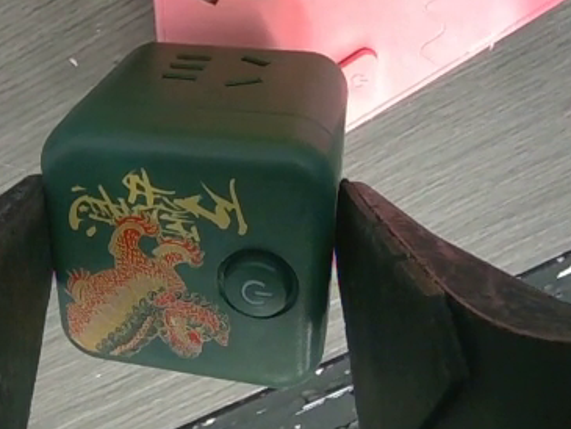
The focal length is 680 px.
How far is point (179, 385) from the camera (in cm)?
29.1
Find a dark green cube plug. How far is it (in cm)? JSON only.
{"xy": [191, 157], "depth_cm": 12.1}
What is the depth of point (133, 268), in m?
0.131
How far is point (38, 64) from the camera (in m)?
0.221
